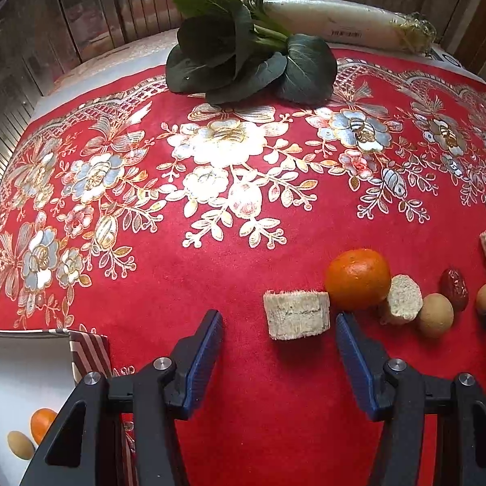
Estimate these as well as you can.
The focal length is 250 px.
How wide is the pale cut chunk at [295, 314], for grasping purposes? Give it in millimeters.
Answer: 28 mm
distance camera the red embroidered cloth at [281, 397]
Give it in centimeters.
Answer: 11.5 cm
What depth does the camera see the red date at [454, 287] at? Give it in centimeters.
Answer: 12.6 cm
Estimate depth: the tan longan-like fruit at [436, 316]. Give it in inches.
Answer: 4.5 in
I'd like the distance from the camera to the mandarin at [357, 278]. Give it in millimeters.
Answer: 111 mm
